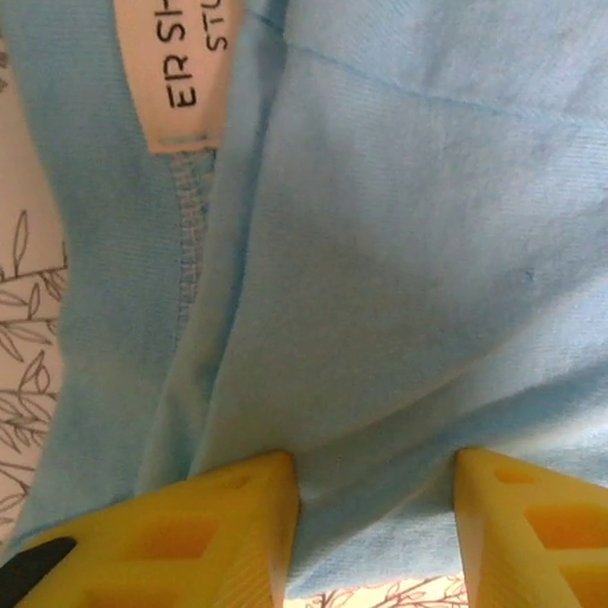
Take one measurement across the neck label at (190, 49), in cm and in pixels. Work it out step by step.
Real size ≈ 1.5 cm
Edge pixels: (120, 49), (230, 49)
Size in pixels = 230 - 120 = 110 px
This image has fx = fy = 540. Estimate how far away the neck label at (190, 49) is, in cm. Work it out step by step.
Distance = focal length × real size / size in pixels = 540 × 1.5 / 110 = 7.4 cm
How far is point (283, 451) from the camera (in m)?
0.090
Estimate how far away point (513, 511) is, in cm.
6.8
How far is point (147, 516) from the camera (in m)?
0.070
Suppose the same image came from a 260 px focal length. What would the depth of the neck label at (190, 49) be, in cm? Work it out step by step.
Distance = focal length × real size / size in pixels = 260 × 1.5 / 110 = 3.5 cm
